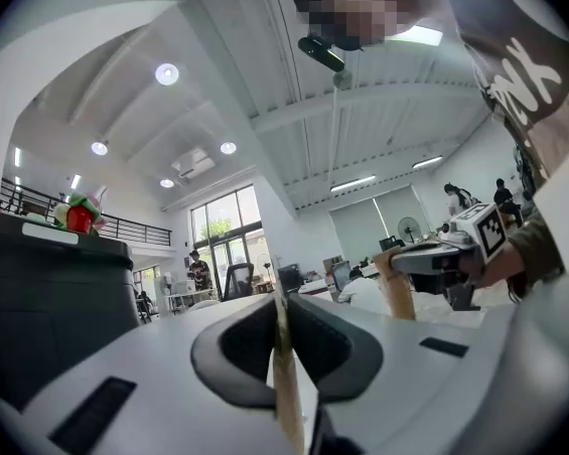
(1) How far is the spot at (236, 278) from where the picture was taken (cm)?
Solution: Roughly 110.1 cm from the viewpoint.
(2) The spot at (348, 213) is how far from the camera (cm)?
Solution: Approximately 473.6 cm.
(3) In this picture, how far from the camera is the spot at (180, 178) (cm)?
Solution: About 486.2 cm.
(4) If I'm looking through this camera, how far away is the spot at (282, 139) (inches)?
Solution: About 77.5 in from the camera.
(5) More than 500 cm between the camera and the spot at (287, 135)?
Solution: No.
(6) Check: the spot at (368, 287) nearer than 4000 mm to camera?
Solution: Yes.
